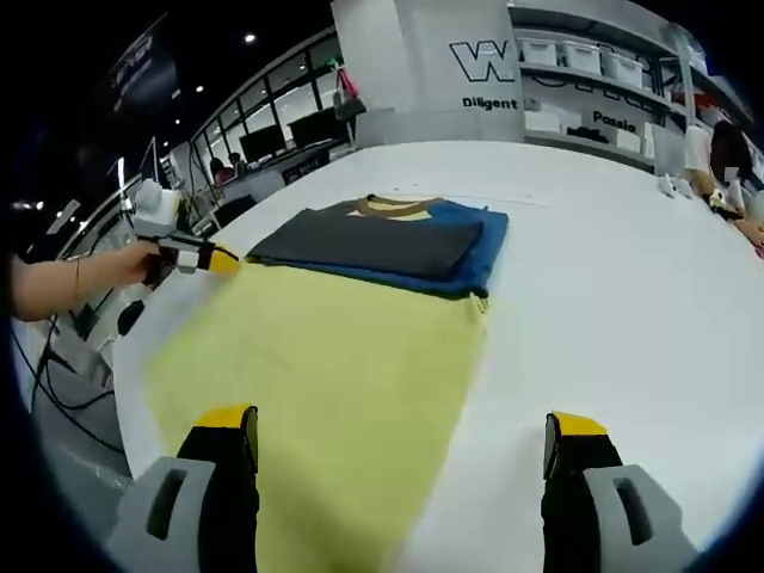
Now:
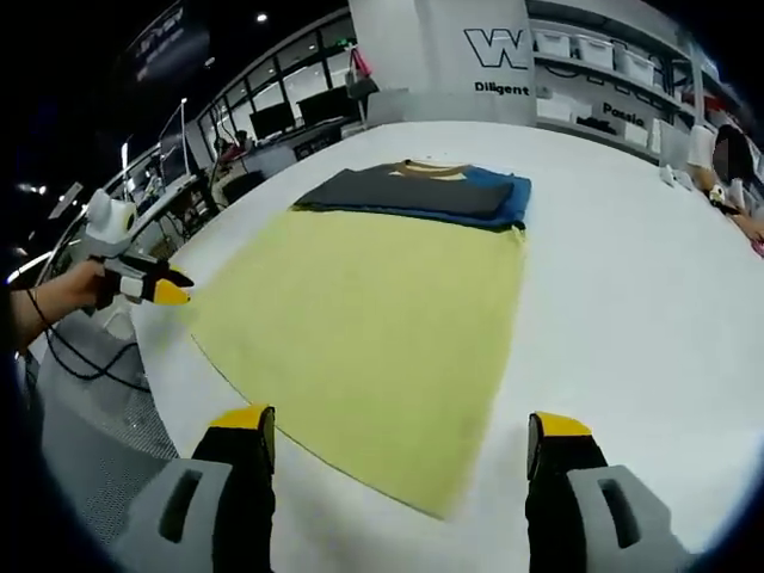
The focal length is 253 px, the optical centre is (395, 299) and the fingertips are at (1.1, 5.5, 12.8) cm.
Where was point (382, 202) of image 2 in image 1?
[330, 258]
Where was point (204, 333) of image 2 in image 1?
[163, 398]
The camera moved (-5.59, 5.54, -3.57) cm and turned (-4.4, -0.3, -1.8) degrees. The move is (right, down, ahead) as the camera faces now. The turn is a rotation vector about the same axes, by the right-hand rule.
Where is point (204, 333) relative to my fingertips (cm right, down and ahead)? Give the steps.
Match in image 1: (163, 398)
Lens distortion: too large to triangulate
Depth by eye: about 21.2 cm
Right of the camera: about -20.5 cm
Down from the camera: about 3.7 cm
From the fingertips = (right, down, depth) - fingertips = (-20.5, 3.7, 21.2) - (1.1, 5.5, 12.8) = (-21.6, -1.8, 8.4) cm
Between the fingers? no
